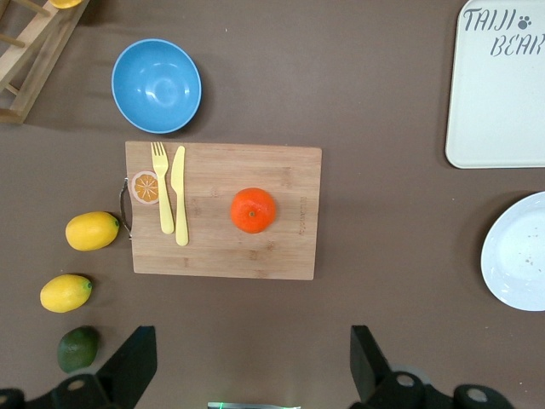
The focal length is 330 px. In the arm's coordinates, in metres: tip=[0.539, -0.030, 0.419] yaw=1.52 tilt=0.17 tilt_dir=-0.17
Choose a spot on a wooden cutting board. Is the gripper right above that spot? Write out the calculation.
Wooden cutting board: at (281, 174)
Spot straight below the gripper: (274, 182)
Offset right in the picture ≈ 0.012 m
Offset up in the picture ≈ 0.014 m
Picture right, in the arm's axes = (cos(yaw), sin(yaw)) = (cos(1.52), sin(1.52)) = (0.051, 0.999)
Picture up, in the arm's axes = (-sin(yaw), cos(yaw)) = (-0.999, 0.051)
Move = offset right · picture right + offset up · picture up = 0.012 · (0.051, 0.999) + 0.014 · (-0.999, 0.051) = (-0.013, 0.013) m
Goal = tip + move = (0.539, -0.030) + (-0.013, 0.013) = (0.526, -0.017) m
Length of the move = √((-0.013)² + 0.013²) = 0.018 m
Lined up (within 0.02 m)? 0.018 < 0.02, so yes
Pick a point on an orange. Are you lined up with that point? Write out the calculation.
Orange: at (254, 210)
Spot straight below the gripper: (274, 182)
Offset right in the picture ≈ -0.030 m
Offset up in the picture ≈ -0.033 m
Picture right, in the arm's axes = (cos(yaw), sin(yaw)) = (cos(1.52), sin(1.52)) = (0.051, 0.999)
Picture up, in the arm's axes = (-sin(yaw), cos(yaw)) = (-0.999, 0.051)
Move = offset right · picture right + offset up · picture up = -0.030 · (0.051, 0.999) + (-0.033) · (-0.999, 0.051) = (0.031, -0.032) m
Goal = tip + move = (0.539, -0.030) + (0.031, -0.032) = (0.570, -0.062) m
Length of the move = √(0.031² + (-0.032)²) = 0.045 m
Lined up (within 0.02 m)? 0.045 ≥ 0.02, so no
